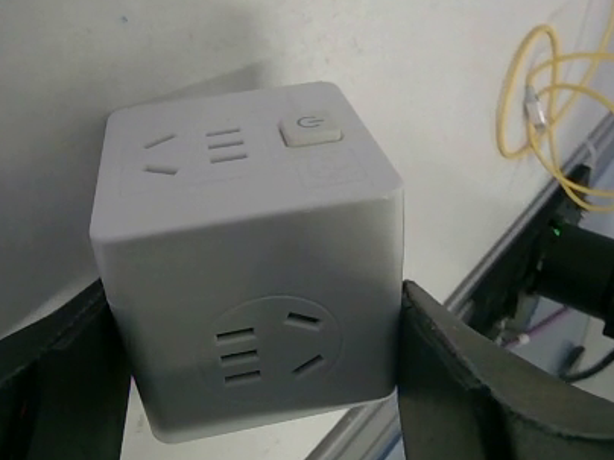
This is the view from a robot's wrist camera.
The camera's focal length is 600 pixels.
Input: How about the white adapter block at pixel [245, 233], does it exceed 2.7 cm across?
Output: yes
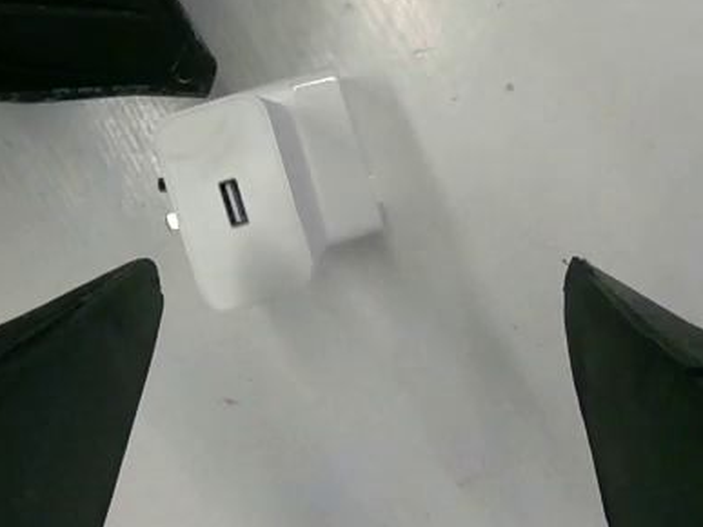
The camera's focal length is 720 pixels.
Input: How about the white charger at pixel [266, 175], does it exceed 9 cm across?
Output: no
